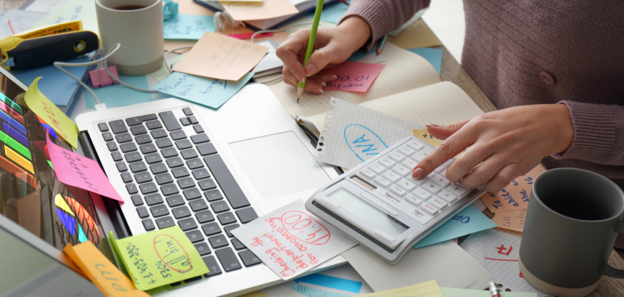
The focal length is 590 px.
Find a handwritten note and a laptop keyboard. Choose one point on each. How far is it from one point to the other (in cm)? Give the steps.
Handwritten note: pixel (292, 240), depth ≈ 57.0 cm
Laptop keyboard: pixel (181, 185), depth ≈ 61.8 cm
Offset across the image ≈ 12.8 cm
Depth offset = 61.8 - 57.0 = 4.8 cm
Straight-line distance = √(offset across the image² + depth offset²) = √(12.8² + 4.8²) = 13.7 cm
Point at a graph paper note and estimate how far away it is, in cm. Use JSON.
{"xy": [358, 134], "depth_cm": 70.1}
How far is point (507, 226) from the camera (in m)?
0.604
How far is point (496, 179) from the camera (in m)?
0.621
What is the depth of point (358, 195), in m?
0.594
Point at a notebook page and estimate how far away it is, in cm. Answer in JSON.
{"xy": [384, 84], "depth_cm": 81.4}
